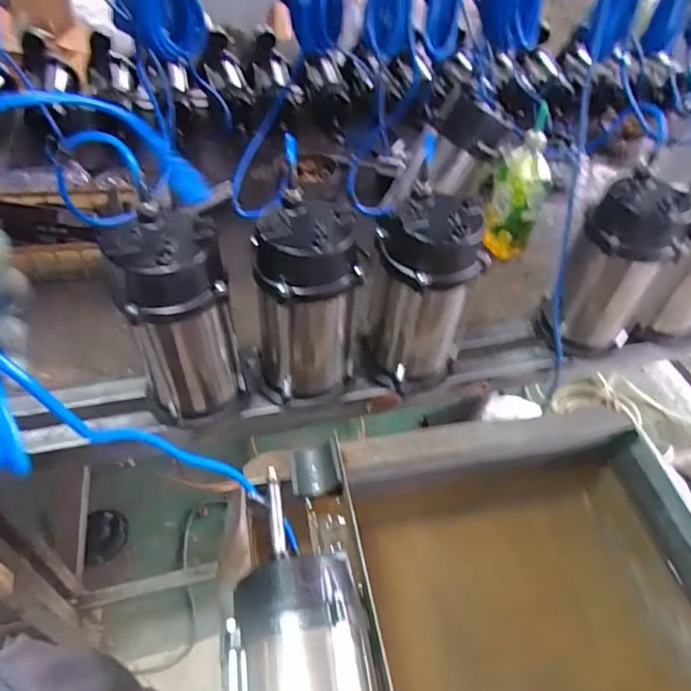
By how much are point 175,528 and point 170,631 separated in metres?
0.255

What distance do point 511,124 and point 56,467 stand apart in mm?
1270

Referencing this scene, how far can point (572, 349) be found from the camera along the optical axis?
0.799 meters

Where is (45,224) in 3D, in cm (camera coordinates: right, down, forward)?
(-50.3, -20.3, 90.2)

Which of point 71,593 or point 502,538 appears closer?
point 502,538

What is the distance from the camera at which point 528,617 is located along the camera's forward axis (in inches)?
28.74

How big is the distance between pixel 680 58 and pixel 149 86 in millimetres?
1093

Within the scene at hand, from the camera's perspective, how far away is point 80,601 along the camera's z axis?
3.584ft

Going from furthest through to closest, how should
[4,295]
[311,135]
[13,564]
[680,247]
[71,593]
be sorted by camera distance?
[311,135] → [71,593] → [13,564] → [680,247] → [4,295]

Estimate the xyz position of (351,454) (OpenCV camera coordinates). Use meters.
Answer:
(0.008, 0.142, 0.680)

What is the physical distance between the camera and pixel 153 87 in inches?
48.21

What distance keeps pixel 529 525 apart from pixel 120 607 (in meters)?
1.018

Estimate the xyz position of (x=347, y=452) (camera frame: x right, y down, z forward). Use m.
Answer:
(0.003, 0.139, 0.683)

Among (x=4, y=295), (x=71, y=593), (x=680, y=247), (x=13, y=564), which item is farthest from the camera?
(x=71, y=593)

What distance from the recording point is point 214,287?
1.881ft

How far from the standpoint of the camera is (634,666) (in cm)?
67.5

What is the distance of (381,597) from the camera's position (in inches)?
29.78

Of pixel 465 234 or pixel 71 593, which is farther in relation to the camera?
pixel 71 593

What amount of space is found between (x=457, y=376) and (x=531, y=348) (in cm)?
14.1

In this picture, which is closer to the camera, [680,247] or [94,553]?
[680,247]

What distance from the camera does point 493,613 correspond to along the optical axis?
739 millimetres

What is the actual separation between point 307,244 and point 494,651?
606 mm

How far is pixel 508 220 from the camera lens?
0.906 meters
